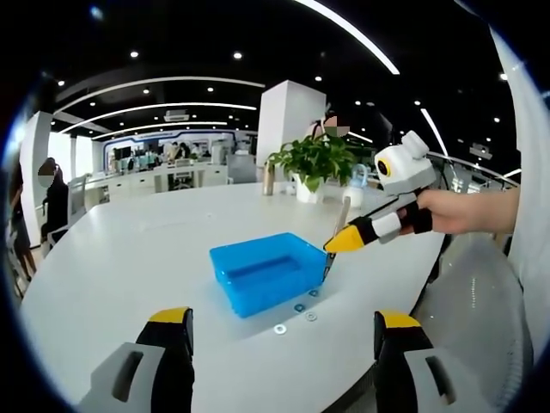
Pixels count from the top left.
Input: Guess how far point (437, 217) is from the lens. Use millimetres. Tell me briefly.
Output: Point (437, 217) lies at roughly 184 millimeters from the camera.
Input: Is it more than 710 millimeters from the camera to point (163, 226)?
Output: nope
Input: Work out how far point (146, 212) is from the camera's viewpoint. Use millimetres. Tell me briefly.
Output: In camera coordinates, point (146, 212) has a depth of 580 millimeters.
